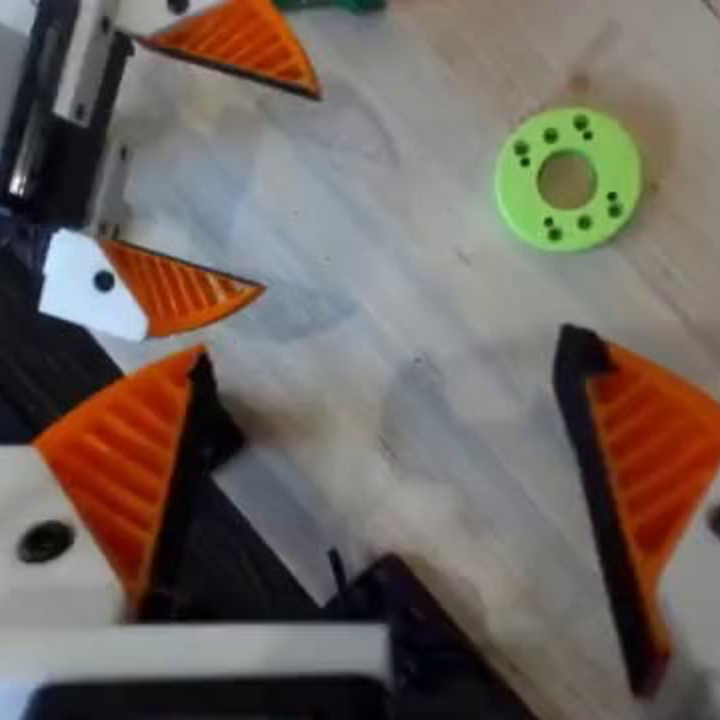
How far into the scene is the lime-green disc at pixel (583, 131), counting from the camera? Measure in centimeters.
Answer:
About 46 centimeters from the camera.
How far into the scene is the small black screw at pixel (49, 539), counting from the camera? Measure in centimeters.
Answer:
About 15 centimeters from the camera.
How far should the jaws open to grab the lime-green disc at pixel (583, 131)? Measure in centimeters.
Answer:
Around 9 centimeters across.
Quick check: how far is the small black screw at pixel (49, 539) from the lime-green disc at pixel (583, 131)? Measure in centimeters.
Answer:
Best guess: 41 centimeters.
